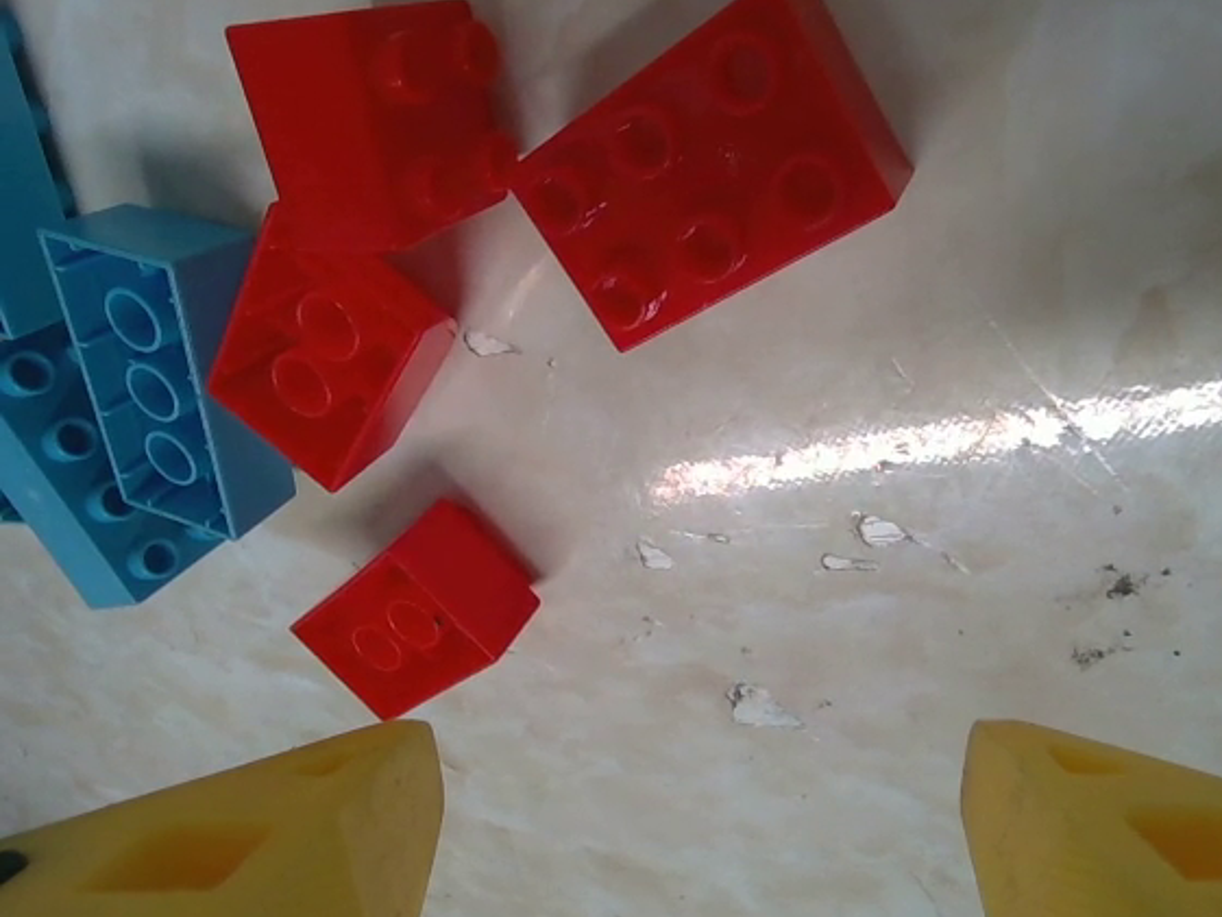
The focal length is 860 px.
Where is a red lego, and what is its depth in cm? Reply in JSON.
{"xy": [384, 144], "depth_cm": 11.7}
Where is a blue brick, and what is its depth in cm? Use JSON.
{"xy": [147, 277], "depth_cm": 15.8}
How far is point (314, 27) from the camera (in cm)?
11.0
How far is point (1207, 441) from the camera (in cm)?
12.8
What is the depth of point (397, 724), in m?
0.087
